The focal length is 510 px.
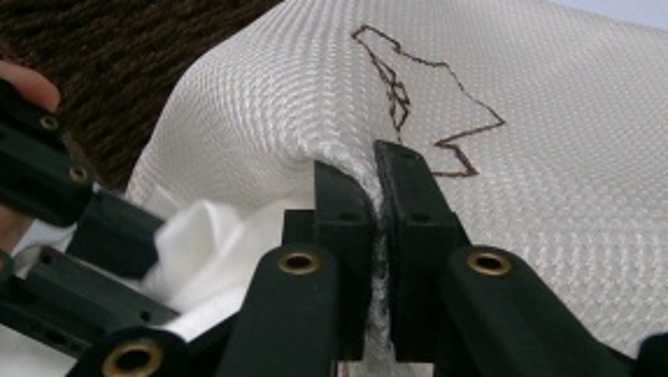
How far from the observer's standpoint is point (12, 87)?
155 millimetres

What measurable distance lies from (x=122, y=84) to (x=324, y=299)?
223mm

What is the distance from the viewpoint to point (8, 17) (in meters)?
0.202

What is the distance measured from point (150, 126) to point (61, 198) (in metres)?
0.126

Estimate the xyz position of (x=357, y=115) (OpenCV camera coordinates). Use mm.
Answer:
(5, -17, 116)

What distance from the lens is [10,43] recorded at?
0.208 metres

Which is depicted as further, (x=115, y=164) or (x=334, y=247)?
(x=115, y=164)

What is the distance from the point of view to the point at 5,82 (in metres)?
0.153

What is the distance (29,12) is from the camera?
20.7cm

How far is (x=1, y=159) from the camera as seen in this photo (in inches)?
5.51

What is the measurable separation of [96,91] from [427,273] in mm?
219

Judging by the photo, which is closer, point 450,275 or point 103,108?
point 450,275

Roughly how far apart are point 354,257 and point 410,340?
16mm

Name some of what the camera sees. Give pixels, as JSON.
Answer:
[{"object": "cream cloth", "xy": [583, 152]}]

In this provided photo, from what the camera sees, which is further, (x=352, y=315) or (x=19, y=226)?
(x=19, y=226)

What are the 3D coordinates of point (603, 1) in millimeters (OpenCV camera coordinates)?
(172, -120, 320)

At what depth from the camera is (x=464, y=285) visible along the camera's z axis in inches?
2.60

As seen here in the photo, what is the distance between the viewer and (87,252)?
0.518ft
